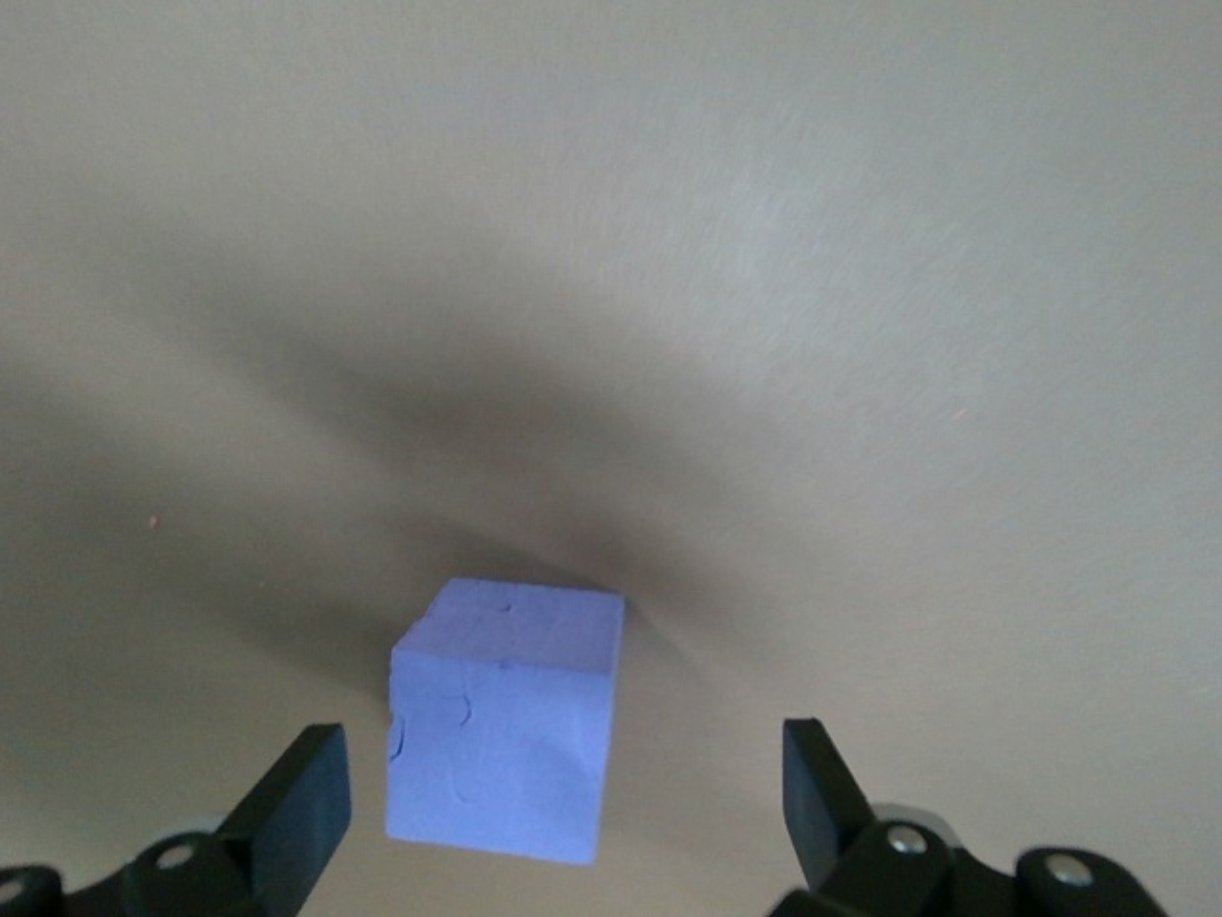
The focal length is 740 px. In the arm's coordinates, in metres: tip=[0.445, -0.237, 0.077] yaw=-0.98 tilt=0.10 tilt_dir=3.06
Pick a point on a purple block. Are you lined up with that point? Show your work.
Purple block: at (503, 677)
Spot straight below the gripper: (581, 657)
Error right in the picture ≈ -0.021 m
Error up in the picture ≈ -0.003 m
Picture right, in the arm's axes = (cos(yaw), sin(yaw)) = (cos(-0.98), sin(-0.98)) = (0.557, -0.830)
Picture up, in the arm's axes = (-sin(yaw), cos(yaw)) = (0.830, 0.557)
Move = error right × picture right + error up × picture up = -0.021 × (0.557, -0.830) + (-0.003) × (0.830, 0.557) = (-0.014, 0.016) m
Target = tip + move = (0.445, -0.237) + (-0.014, 0.016) = (0.431, -0.221) m
Length of the move = √((-0.014)² + 0.016²) = 0.021 m
Lined up (within 0.02 m)? 0.021 ≥ 0.02, so no
